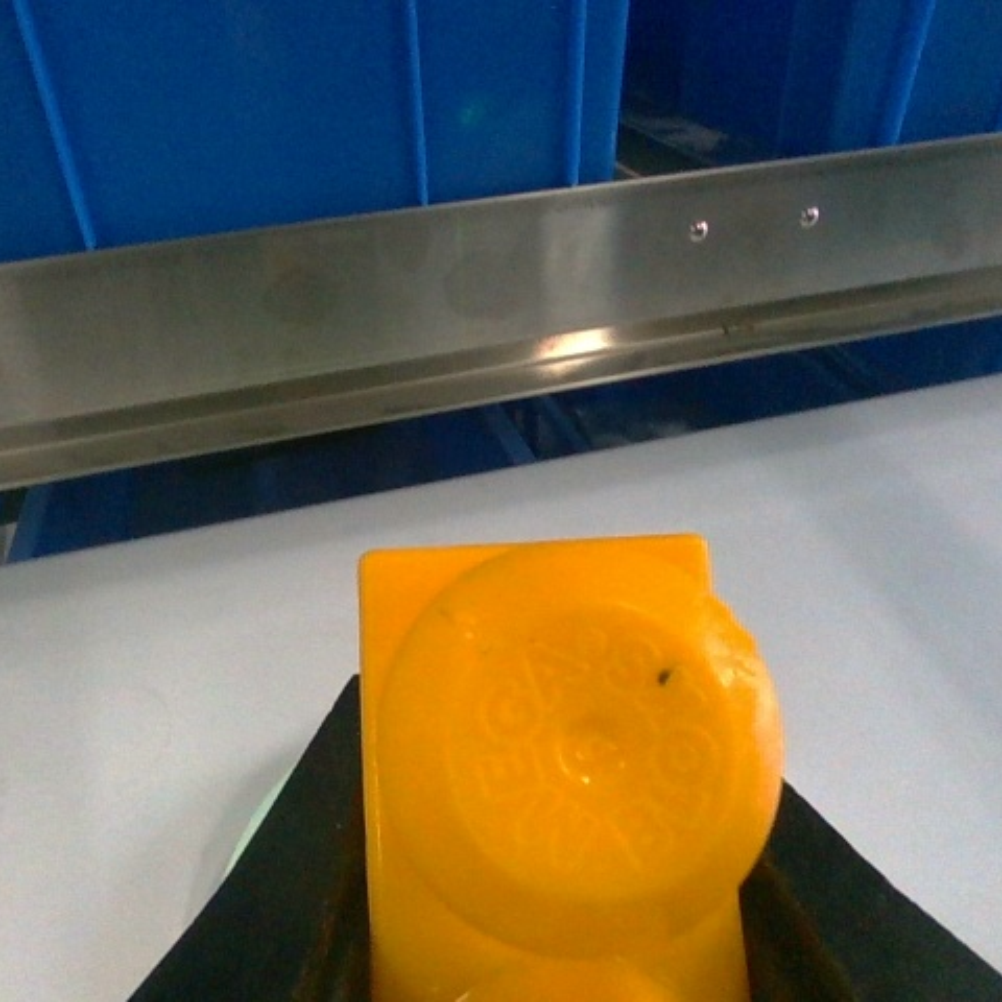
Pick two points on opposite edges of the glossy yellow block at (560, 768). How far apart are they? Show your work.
Physical size ~ 3.2 cm
Edges: (364, 768), (781, 768)
Size in pixels = 781 - 364 = 417 px
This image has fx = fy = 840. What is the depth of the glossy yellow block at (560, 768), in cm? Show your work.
Depth = focal length * physical size / size in pixels = 840 * 3.2 / 417 = 6.4 cm
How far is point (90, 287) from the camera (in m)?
0.33
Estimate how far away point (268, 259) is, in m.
0.34
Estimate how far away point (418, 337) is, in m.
0.38
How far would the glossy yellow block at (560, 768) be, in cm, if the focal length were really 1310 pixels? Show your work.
Depth = focal length * physical size / size in pixels = 1310 * 3.2 / 417 = 10.1 cm
